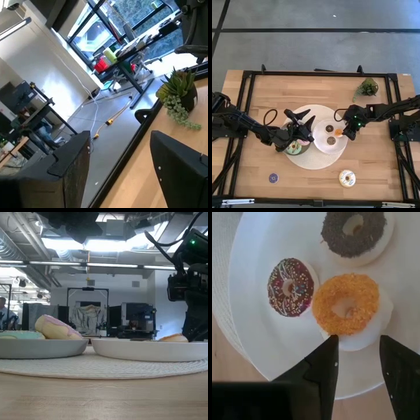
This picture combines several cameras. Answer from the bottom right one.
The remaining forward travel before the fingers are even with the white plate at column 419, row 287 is 0.6 in.
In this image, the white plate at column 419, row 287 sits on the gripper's right.
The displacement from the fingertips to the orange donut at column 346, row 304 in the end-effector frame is 0.3 in left, 0.8 in up and 0.7 in forward.
